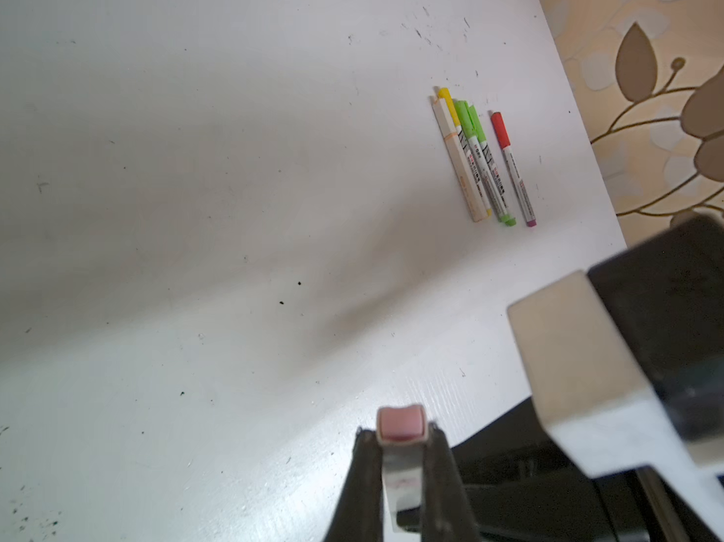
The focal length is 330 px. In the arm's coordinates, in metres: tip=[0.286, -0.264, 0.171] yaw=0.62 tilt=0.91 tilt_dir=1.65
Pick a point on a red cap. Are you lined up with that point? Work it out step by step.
Red cap: at (497, 116)
Spot straight below the gripper: (399, 451)
Gap right in the picture ≈ 0.239 m
Gap up in the picture ≈ 0.300 m
Picture right, in the arm's axes = (cos(yaw), sin(yaw)) = (cos(0.62), sin(0.62)) = (0.814, 0.581)
Picture up, in the arm's axes = (-sin(yaw), cos(yaw)) = (-0.581, 0.814)
Move = gap right * picture right + gap up * picture up = 0.239 * (0.814, 0.581) + 0.300 * (-0.581, 0.814) = (0.020, 0.383) m
Target = tip + move = (0.286, -0.264) + (0.020, 0.383) = (0.306, 0.119) m
Distance to move = sqrt(0.020^2 + 0.383^2) = 0.384 m
Lined up (within 0.02 m)? 0.384 >= 0.02, so no
